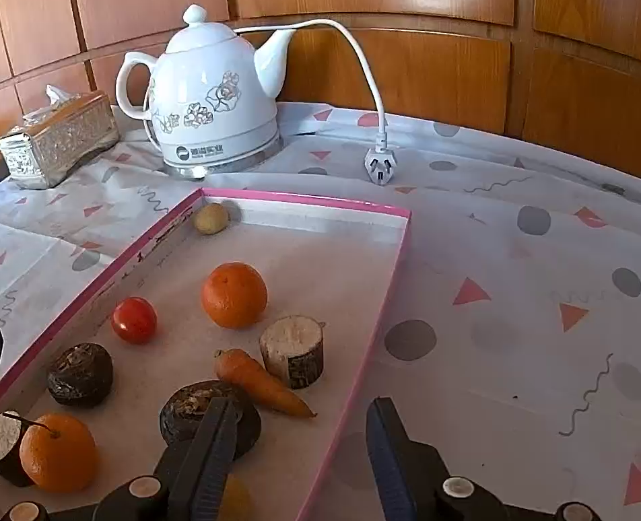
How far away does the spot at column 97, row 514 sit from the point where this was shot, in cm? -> 5.6 centimeters or so.
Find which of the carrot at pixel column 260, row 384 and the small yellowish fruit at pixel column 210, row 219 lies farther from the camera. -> I think the small yellowish fruit.
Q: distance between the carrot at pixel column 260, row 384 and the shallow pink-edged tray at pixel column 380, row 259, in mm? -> I'd say 136 millimeters.
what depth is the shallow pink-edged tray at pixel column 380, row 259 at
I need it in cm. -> I'd estimate 29.3 centimeters.
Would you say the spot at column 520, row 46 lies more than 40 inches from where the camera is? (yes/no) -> No
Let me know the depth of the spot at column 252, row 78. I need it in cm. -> About 41.3 centimeters from the camera.
